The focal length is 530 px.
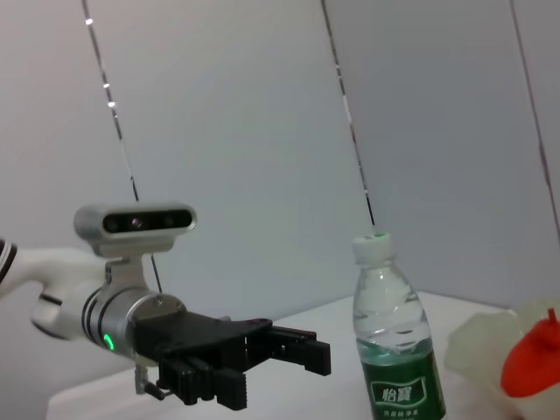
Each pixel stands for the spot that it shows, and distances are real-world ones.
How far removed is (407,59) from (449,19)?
4.13 inches

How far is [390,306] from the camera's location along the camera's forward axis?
0.41 m

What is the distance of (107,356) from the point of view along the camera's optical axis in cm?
84.6

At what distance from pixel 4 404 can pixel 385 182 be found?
69.7cm

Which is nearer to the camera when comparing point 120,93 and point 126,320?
point 126,320

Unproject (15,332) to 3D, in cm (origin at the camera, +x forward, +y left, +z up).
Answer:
(80.8, 40.8, -18.2)

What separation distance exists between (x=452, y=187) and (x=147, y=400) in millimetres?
510

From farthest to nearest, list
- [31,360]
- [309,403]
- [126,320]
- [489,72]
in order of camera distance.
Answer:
[31,360], [489,72], [309,403], [126,320]

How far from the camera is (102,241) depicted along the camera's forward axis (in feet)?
1.30

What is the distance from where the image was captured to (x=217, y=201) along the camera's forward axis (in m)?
0.90

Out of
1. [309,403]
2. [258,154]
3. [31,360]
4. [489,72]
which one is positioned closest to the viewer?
[309,403]

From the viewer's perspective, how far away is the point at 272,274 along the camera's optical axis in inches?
36.67

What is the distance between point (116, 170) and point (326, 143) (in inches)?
14.52

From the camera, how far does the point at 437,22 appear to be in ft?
2.36

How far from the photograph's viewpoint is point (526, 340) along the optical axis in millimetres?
464

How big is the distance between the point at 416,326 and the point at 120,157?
60.3cm

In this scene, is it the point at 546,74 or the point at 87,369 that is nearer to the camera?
the point at 546,74

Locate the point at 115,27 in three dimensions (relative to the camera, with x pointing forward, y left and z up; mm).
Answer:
(861, 273, 296)

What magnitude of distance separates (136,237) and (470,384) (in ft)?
1.16

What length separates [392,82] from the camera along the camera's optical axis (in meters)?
0.84

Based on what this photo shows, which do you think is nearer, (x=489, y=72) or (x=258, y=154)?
(x=489, y=72)

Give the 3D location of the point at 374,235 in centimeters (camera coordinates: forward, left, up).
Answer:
(42.9, -7.2, -2.0)

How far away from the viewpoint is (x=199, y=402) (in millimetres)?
638
